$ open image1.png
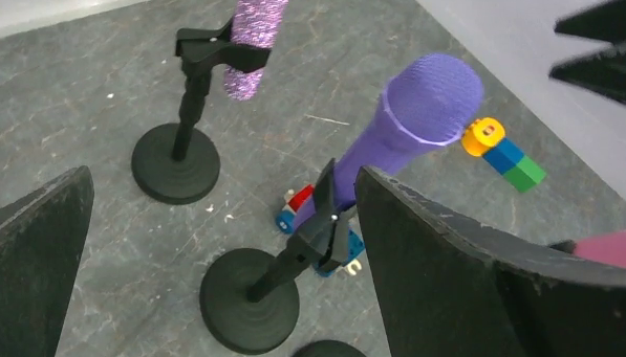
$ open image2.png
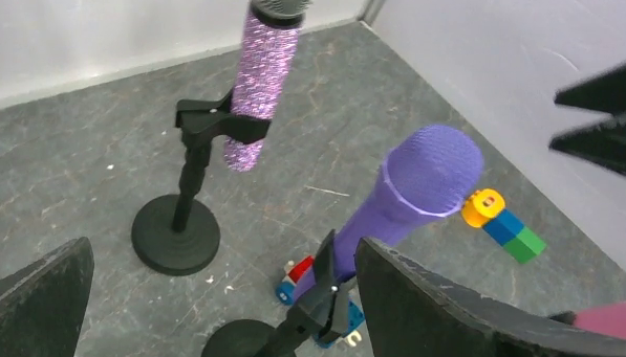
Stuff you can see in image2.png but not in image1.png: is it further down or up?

Up.

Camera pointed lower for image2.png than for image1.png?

No.

